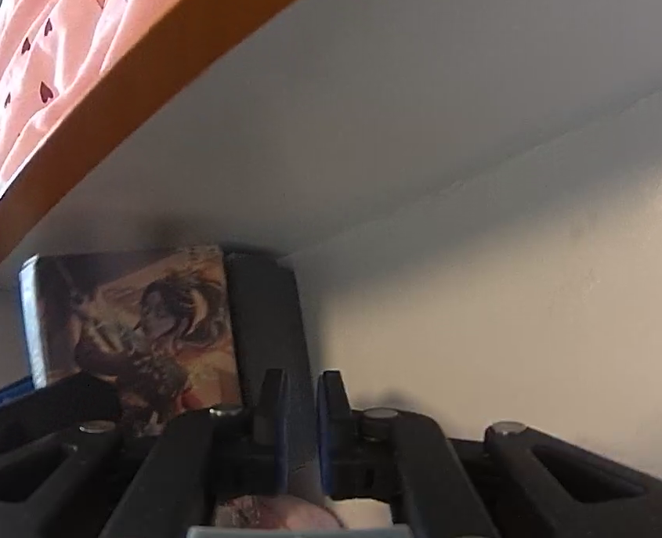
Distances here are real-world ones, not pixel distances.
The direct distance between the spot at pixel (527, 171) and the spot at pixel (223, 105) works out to 9.3 cm.
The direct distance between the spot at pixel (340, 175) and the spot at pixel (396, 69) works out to 4.9 cm.
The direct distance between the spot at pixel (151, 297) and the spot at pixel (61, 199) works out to 4.7 cm.
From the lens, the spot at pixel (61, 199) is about 14.0 cm away.
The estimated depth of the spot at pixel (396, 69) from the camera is 11.5 cm.
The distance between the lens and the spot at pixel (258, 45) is 10.0 cm.
